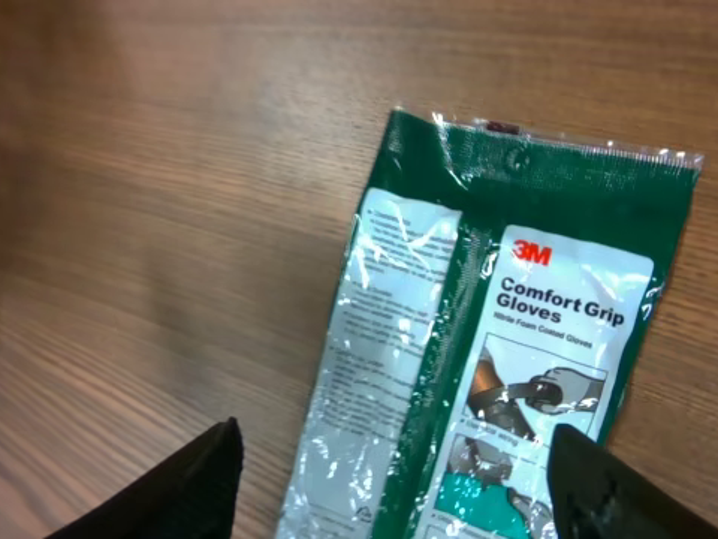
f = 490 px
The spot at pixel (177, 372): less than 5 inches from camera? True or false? False
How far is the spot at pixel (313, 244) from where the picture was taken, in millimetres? 263 millimetres
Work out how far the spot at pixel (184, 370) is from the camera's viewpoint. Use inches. 11.9 inches
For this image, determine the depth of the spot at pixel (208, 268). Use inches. 11.6 inches
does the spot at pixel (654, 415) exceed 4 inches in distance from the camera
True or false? True
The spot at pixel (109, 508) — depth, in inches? 2.5 inches
